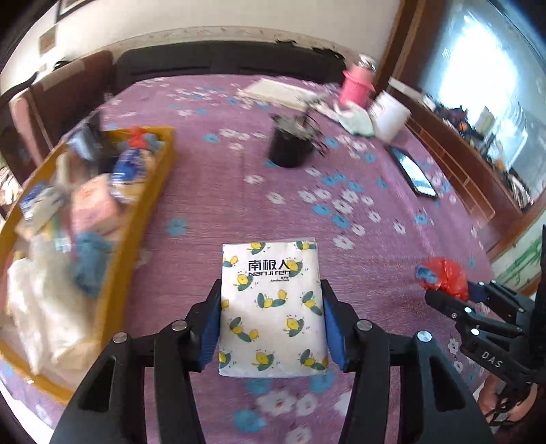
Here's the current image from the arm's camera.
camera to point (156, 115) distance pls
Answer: About 32.7 centimetres
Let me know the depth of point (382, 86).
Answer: About 120.3 centimetres
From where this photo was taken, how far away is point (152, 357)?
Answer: About 6.1 centimetres
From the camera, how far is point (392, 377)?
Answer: About 13.2 centimetres
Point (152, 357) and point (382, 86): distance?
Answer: About 188.4 centimetres
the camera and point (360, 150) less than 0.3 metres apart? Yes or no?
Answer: No
